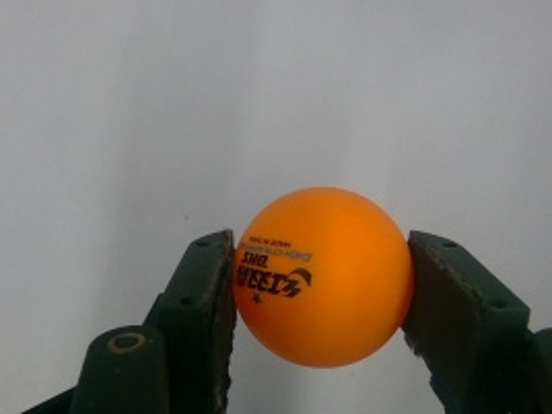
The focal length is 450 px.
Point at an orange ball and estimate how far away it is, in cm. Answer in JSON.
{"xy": [322, 264], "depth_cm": 7.5}
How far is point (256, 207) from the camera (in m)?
0.214
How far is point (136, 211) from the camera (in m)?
0.223
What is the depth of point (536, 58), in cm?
20.1
